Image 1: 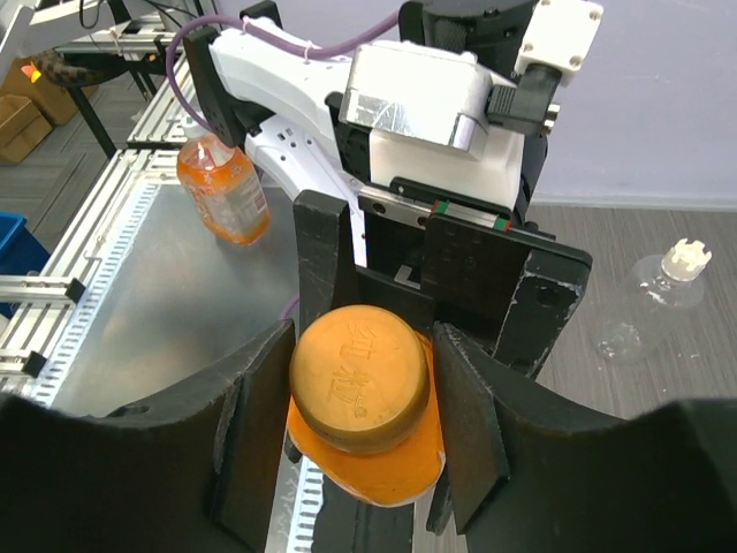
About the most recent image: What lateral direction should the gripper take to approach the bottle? right
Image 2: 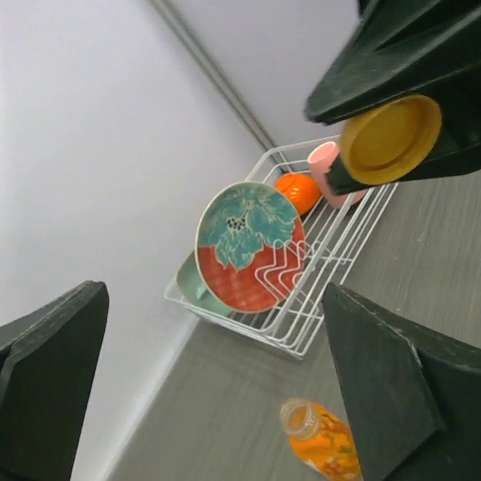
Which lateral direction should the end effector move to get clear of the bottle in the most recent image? left
